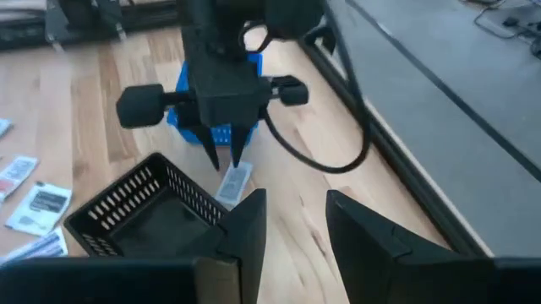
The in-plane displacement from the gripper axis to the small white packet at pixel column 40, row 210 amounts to 28.1 centimetres to the left and 11.9 centimetres down.
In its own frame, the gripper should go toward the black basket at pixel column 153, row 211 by 15.2 centimetres to the left and 12.5 centimetres down.
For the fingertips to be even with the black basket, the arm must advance 18.5 centimetres.
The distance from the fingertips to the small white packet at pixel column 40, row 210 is 35.2 centimetres.
